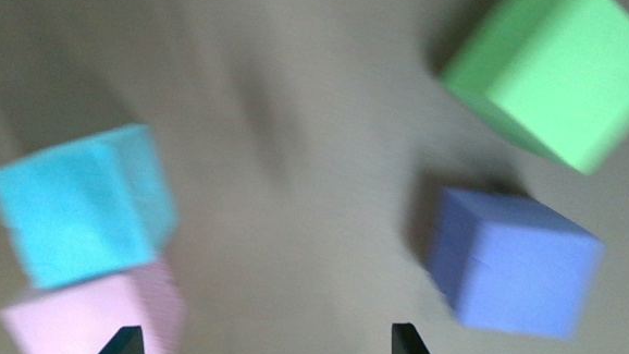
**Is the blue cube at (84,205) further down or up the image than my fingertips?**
Up.

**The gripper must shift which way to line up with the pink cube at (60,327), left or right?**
Left.

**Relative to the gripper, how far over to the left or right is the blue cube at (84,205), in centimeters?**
Left 8.6 centimeters.

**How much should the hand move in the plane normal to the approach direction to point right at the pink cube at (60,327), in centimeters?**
Left 10.7 centimeters; down 2.1 centimeters.

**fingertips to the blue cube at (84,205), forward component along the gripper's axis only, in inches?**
1.4 inches.

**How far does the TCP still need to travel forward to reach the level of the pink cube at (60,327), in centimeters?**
4.5 centimeters.

